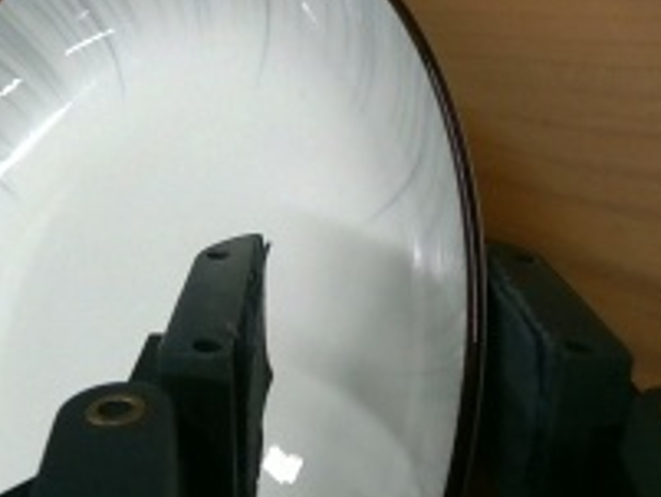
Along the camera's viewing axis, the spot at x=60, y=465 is sixty-one millimetres out.
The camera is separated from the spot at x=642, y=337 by one hundred four millimetres.
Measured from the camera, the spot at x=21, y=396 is one hundred sixty-seven millimetres away.
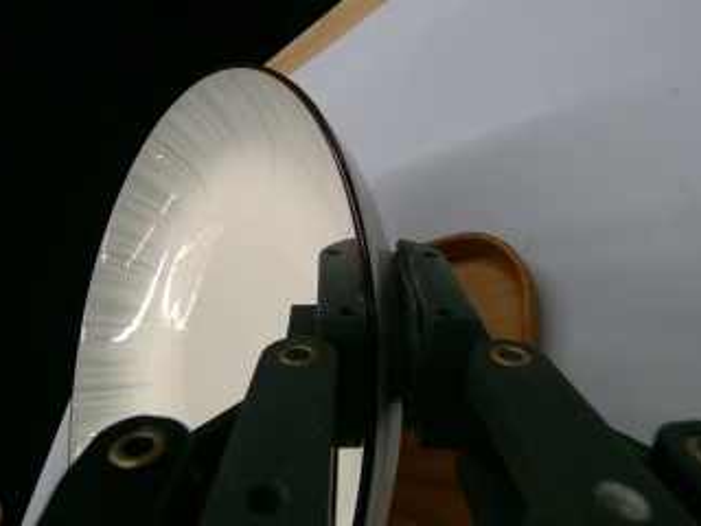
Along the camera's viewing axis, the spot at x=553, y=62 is two hundred twenty-seven millimetres out.
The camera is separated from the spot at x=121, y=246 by one hundred ninety-nine millimetres.
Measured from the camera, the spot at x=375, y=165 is two hundred ninety-six millimetres away.
